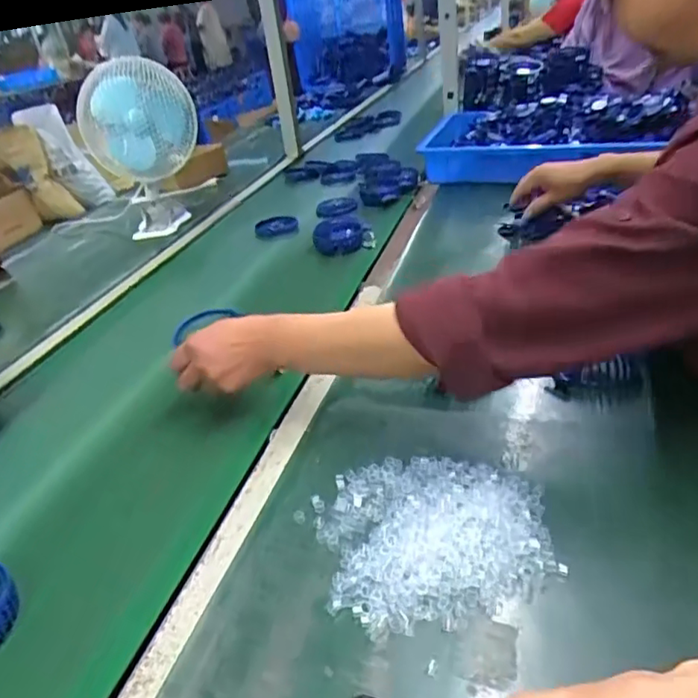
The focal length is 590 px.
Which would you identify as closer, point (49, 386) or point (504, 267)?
point (504, 267)

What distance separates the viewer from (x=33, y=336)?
1284 millimetres

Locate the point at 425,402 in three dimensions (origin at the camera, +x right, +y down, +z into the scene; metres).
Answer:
(0.081, 0.056, 0.620)

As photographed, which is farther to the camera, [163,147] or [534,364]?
[163,147]

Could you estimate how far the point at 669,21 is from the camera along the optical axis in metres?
0.438

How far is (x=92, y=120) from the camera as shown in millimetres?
1081

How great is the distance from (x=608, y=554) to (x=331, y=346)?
0.291m

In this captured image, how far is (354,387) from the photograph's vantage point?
64.3 centimetres

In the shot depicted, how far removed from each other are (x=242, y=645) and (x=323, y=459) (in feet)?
0.607

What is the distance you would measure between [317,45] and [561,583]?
2.720 metres

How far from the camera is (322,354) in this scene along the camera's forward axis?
1.794 feet

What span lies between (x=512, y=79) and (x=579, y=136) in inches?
12.32

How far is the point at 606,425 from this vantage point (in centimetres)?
57.0

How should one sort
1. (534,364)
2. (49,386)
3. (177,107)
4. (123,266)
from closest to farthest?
1. (534,364)
2. (49,386)
3. (177,107)
4. (123,266)

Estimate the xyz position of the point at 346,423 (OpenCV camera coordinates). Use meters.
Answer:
(-0.003, 0.077, 0.598)

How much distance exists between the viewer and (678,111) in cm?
112.6

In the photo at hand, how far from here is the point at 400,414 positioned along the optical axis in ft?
1.984

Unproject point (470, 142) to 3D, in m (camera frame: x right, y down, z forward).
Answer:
(0.251, -0.428, 1.217)

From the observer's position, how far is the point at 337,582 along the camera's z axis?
1.428ft

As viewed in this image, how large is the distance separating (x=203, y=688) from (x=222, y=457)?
330 mm

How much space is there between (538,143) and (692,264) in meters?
0.860

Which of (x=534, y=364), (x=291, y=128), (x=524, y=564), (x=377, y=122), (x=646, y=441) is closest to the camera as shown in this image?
(x=524, y=564)

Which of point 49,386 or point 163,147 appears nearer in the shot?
point 49,386
